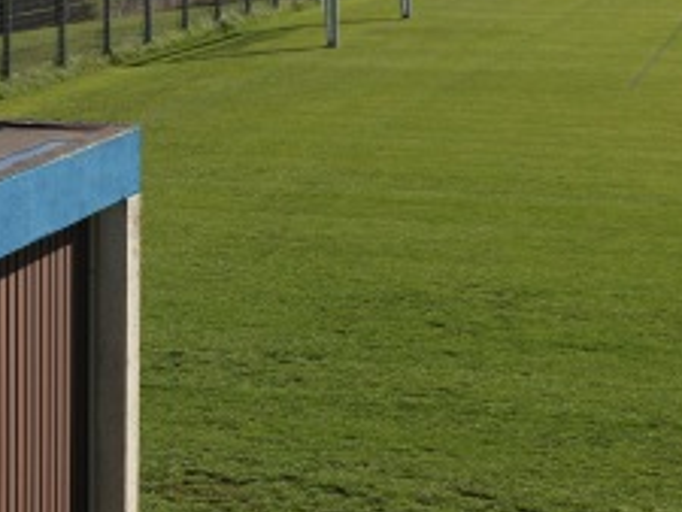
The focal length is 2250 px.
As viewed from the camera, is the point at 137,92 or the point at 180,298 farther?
the point at 137,92

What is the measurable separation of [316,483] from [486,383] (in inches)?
75.6

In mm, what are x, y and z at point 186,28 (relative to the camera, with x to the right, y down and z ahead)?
(-2092, -3084, 30393)

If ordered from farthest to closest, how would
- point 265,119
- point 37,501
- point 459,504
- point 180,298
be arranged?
point 265,119
point 180,298
point 459,504
point 37,501

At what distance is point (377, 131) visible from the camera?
20303 mm

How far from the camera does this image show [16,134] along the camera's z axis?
23.0ft

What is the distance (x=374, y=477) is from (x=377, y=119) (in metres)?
12.1

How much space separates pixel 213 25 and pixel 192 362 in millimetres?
20679

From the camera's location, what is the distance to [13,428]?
6.24 m

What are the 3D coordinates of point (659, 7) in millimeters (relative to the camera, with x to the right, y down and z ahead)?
(5144, -4030, 36727)

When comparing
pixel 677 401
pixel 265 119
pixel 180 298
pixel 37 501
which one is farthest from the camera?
pixel 265 119

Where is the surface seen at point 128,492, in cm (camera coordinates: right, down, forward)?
(-65, 72, 687)

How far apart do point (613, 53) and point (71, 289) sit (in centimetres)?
2235

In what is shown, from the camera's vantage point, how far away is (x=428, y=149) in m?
19.1

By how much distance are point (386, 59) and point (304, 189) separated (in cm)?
1075

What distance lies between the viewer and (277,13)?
3489cm

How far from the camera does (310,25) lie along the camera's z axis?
3242 centimetres

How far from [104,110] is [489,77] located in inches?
219

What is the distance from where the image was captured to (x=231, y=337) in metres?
11.8

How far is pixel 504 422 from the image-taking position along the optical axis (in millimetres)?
10178

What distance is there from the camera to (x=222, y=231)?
1492 cm

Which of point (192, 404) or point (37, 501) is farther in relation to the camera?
point (192, 404)

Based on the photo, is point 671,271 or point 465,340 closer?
point 465,340
